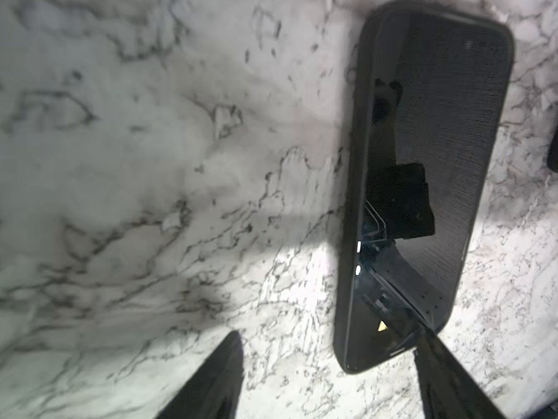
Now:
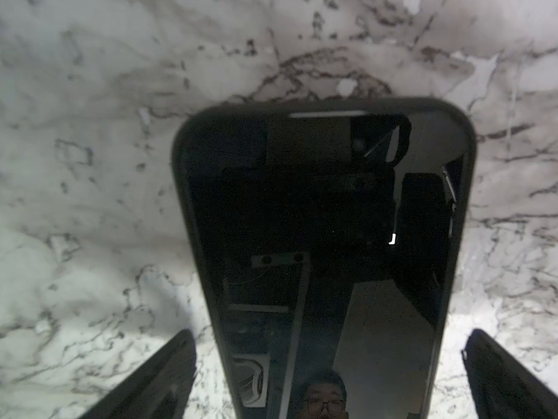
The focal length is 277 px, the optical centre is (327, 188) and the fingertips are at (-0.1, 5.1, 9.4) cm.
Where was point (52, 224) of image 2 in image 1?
[223, 94]
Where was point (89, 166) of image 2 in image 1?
[274, 38]
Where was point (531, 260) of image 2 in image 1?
[508, 155]
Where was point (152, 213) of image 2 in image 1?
[311, 93]
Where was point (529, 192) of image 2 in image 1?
[511, 106]
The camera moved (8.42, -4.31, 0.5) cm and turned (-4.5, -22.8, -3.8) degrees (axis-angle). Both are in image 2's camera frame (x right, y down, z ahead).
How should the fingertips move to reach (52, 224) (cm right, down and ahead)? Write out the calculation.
Match in image 1: (223, 94)
Lens distortion: small
With the camera's turn undone = (223, 94) rotated by (4.5, 22.8, 3.8) degrees = (343, 72)
Disparity in x = 343 − 52 = 291 px
Pixels from centre = 343 − 327 = 16 px
Depth = (focal length × move right − pixels from centre × move ahead) / disparity = (277 × 8.42 − 16 × 0.5) / 291 = (2332.34 − 8) / 291 = 2324.34 / 291 = 8.0 cm
Right of the camera = (x − centre x) × depth / focal length = (52 − 327) × 8.0 / 277 = -7.9 cm
Down from the camera = (y − centre y) × depth / focal length = (224 − 188) × 8.0 / 277 = 1.0 cm
From the fingertips = (right, down, depth) − fingertips = (-7.9, 1.0, 8.0) − (-0.1, 5.1, 9.4) = (-7.8, -4.1, -1.4) cm
Between the fingers? no
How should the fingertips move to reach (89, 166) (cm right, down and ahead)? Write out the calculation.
Match in image 1: (274, 38)
Lens distortion: small
With the camera's turn undone = (274, 38) rotated by (4.5, 22.8, 3.8) degrees = (397, 7)
Disparity in x = 397 − 89 = 308 px
Pixels from centre = 397 − 327 = 70 px
Depth = (focal length × move right − pixels from centre × move ahead) / disparity = (277 × 8.42 − 70 × 0.5) / 308 = (2332.34 − 35) / 308 = 2297.34 / 308 = 7.5 cm
Right of the camera = (x − centre x) × depth / focal length = (89 − 327) × 7.5 / 277 = -6.4 cm
Down from the camera = (y − centre y) × depth / focal length = (166 − 188) × 7.5 / 277 = -0.6 cm
From the fingertips = (right, down, depth) − fingertips = (-6.4, -0.6, 7.5) − (-0.1, 5.1, 9.4) = (-6.3, -5.7, -1.9) cm
Between the fingers? no
